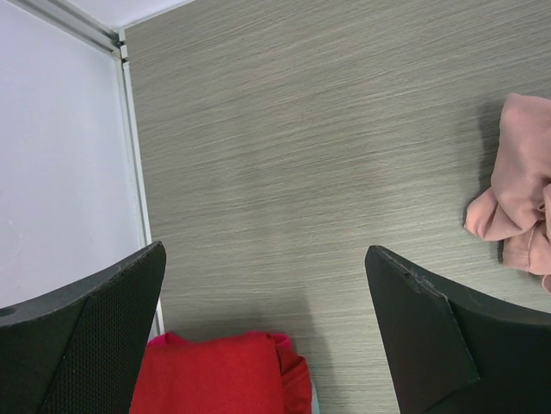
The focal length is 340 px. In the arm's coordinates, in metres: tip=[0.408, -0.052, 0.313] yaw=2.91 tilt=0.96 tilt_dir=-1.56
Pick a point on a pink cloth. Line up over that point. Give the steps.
Pink cloth: at (511, 211)
Going straight down, the gripper lands at: (345, 232)
Error right in the image ~ 0.175 m
Error up in the image ~ 0.024 m
Image right, in the arm's axes = (cos(yaw), sin(yaw)) = (cos(2.91), sin(2.91)) = (-0.973, 0.230)
Image up, in the arm's axes = (-sin(yaw), cos(yaw)) = (-0.230, -0.973)
Move = error right * image right + error up * image up = 0.175 * (-0.973, 0.230) + 0.024 * (-0.230, -0.973) = (-0.176, 0.017) m
Goal = tip + move = (0.408, -0.052) + (-0.176, 0.017) = (0.232, -0.035) m
Length of the move = sqrt((-0.176)**2 + 0.017**2) = 0.177 m
Lined up to begin with (within 0.02 m)? 0.177 >= 0.02, so no
